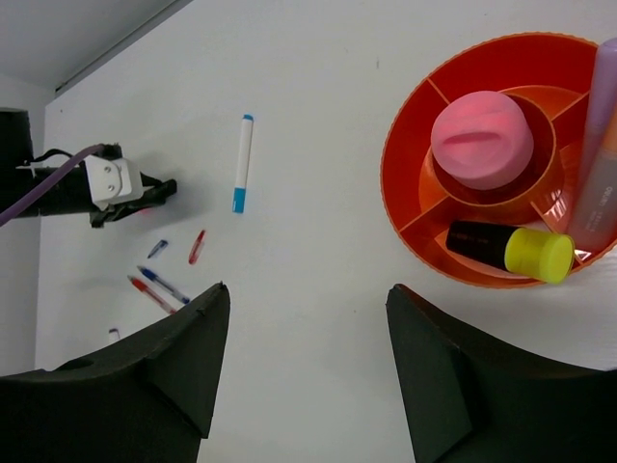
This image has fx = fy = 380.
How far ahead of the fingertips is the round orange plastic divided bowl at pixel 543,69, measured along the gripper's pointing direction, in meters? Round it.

Around 0.15 meters

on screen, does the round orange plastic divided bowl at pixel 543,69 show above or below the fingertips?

Above

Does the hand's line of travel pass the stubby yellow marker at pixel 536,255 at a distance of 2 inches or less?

Nope

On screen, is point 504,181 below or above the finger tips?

Above

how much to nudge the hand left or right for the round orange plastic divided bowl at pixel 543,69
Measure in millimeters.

Right by 145 millimeters

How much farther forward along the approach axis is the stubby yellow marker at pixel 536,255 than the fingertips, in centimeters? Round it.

Around 4 centimeters

